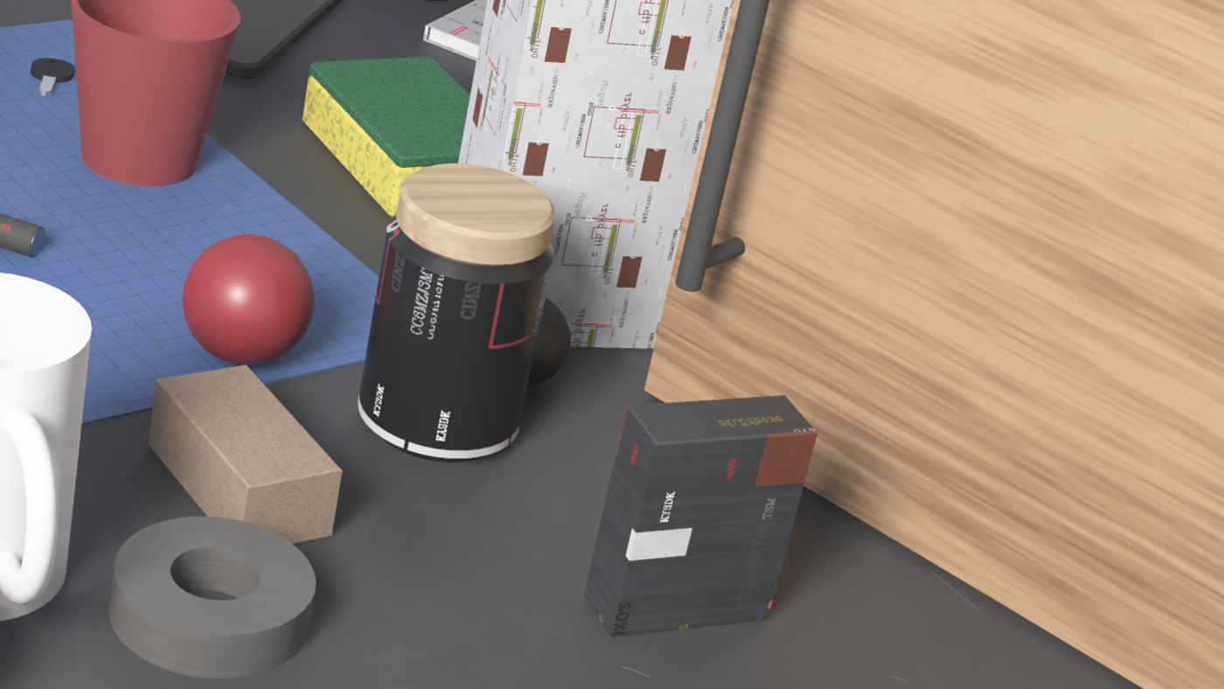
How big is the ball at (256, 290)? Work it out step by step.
Physical span ≈ 5.4 cm
Endpoints: (202, 346), (294, 253)
Span in pixels = √((294 - 202)² + (346 - 253)²) = 131 px
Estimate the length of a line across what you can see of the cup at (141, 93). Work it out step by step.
Physical span ≈ 6.4 cm
Endpoints: (78, 93), (218, 93)
Span in pixels = 218 - 78 = 140 px
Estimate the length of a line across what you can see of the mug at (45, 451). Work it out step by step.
Physical span ≈ 11.2 cm
Endpoints: (45, 284), (45, 602)
Span in pixels = 602 - 284 = 318 px
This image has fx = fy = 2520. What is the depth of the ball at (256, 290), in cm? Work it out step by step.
Distance from the camera = focal length · physical span / span in pixels = 2520 · 5.4 / 131 = 103.9 cm
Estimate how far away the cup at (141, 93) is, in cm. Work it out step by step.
Distance from the camera = focal length · physical span / span in pixels = 2520 · 6.4 / 140 = 115.2 cm
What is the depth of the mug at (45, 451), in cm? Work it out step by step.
Distance from the camera = focal length · physical span / span in pixels = 2520 · 11.2 / 318 = 88.8 cm
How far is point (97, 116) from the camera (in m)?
1.16
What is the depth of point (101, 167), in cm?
117.5
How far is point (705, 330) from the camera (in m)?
1.07
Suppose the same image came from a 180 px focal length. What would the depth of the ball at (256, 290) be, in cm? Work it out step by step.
Distance from the camera = focal length · physical span / span in pixels = 180 · 5.4 / 131 = 7.4 cm
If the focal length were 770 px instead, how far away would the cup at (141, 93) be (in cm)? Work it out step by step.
Distance from the camera = focal length · physical span / span in pixels = 770 · 6.4 / 140 = 35.2 cm
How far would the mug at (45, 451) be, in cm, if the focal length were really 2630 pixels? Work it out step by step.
Distance from the camera = focal length · physical span / span in pixels = 2630 · 11.2 / 318 = 92.6 cm
